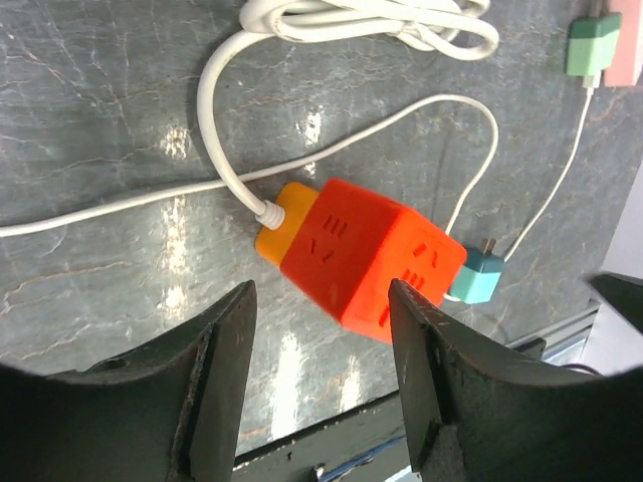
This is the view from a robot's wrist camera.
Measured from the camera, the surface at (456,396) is 7.4cm away.
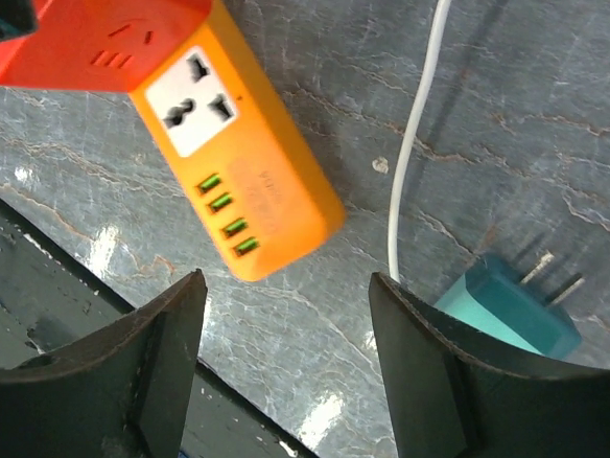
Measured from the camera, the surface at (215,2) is 16.7cm away.
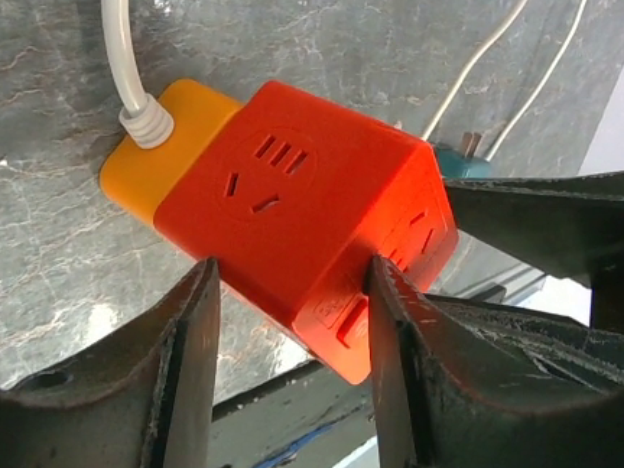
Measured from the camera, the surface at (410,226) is 15.4cm away.
